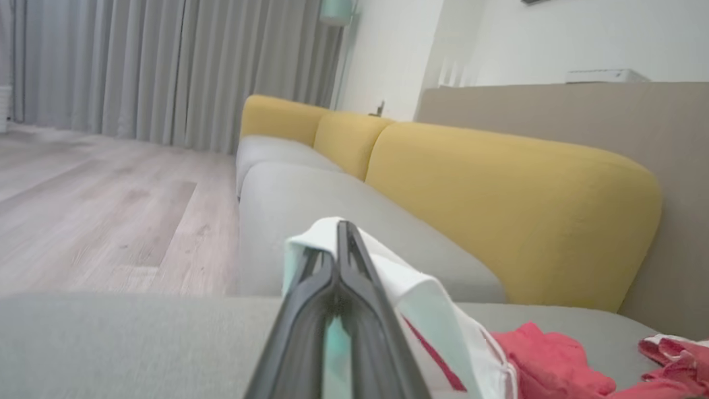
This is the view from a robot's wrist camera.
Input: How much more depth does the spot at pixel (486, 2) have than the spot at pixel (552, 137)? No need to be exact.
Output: 31 inches.
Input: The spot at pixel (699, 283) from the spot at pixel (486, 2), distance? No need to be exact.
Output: 70 inches.
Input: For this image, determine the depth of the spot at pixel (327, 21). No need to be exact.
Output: 122 inches.
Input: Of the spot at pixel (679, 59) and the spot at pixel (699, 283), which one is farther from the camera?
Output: The spot at pixel (679, 59).
